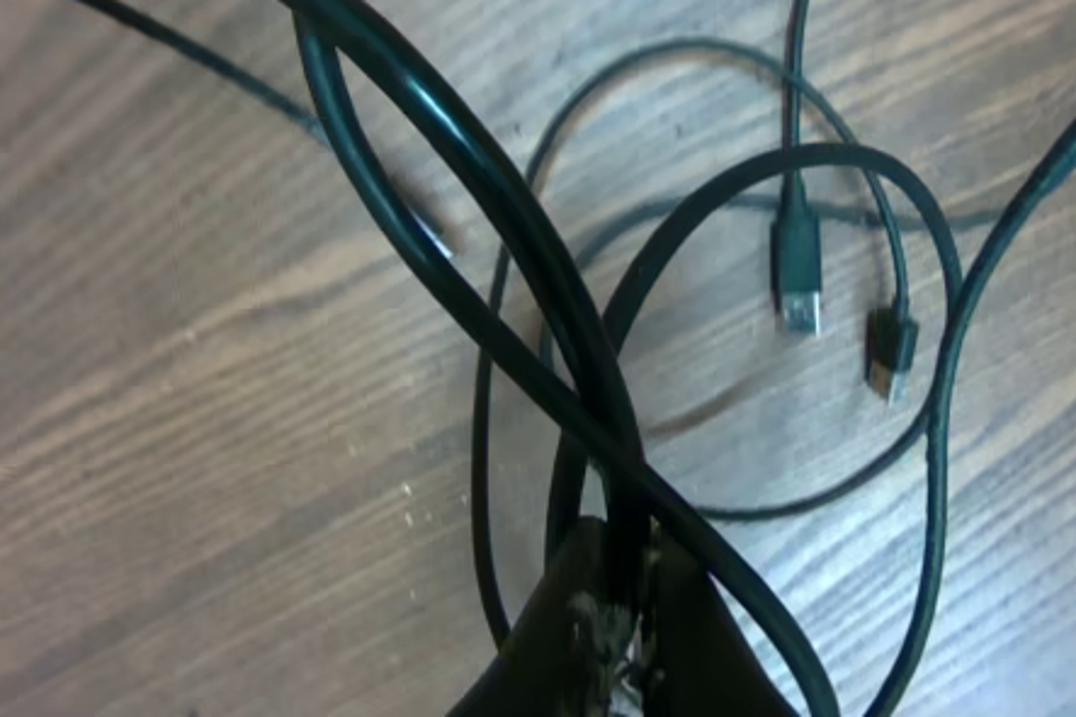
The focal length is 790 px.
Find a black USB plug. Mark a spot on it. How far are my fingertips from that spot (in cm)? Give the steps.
Where the fingertips would meet: at (633, 561), depth ~ 9.5 cm
Black USB plug: at (890, 326), depth ~ 26.6 cm
Ahead = object depth - fingertip depth = 26.6 - 9.5 = 17.1 cm
Right of the fingertips ~ 8.5 cm
Down from the fingertips ~ -1.9 cm
Distance = sqrt(ahead**2 + right**2 + down**2) = sqrt(17.1**2 + 8.5**2 + (-1.9)**2) = 19.2 cm
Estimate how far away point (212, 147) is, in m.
0.255
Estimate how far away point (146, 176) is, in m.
0.255
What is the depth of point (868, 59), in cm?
25.9
